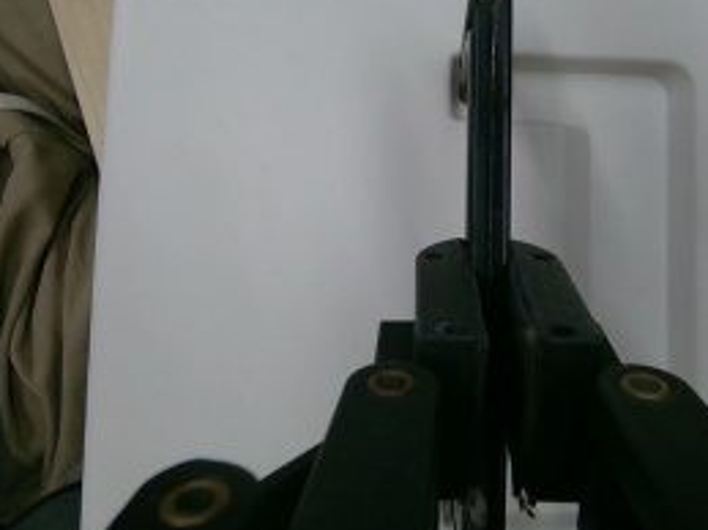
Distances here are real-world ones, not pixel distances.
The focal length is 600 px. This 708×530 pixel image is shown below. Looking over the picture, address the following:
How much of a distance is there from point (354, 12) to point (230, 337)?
0.080 meters

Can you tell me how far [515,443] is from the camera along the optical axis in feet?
0.252

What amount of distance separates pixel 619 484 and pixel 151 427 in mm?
105

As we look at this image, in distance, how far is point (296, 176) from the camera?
0.449ft

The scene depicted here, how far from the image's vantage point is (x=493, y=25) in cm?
8.6

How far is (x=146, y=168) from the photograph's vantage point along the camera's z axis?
140 millimetres

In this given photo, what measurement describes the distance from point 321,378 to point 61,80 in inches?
15.42

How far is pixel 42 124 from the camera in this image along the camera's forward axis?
1.367 ft

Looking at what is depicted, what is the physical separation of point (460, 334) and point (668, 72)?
0.305ft

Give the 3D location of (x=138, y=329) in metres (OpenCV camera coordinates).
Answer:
(-0.047, 0.014, 0.138)

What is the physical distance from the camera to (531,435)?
72 mm

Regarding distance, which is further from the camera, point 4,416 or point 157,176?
point 4,416

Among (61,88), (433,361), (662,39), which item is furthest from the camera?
(61,88)

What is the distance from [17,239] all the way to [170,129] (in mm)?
295

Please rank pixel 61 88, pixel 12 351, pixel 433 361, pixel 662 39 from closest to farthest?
pixel 433 361, pixel 662 39, pixel 12 351, pixel 61 88

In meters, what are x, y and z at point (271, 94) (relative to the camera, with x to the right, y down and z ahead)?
(-0.018, -0.039, 0.138)

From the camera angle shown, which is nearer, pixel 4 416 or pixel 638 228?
pixel 638 228

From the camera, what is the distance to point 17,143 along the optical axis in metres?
0.397

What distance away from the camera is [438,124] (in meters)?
0.133

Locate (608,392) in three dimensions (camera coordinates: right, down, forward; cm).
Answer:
(2.9, 1.4, 6.5)

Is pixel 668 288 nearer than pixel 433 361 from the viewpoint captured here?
No

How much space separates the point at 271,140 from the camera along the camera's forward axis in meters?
0.138
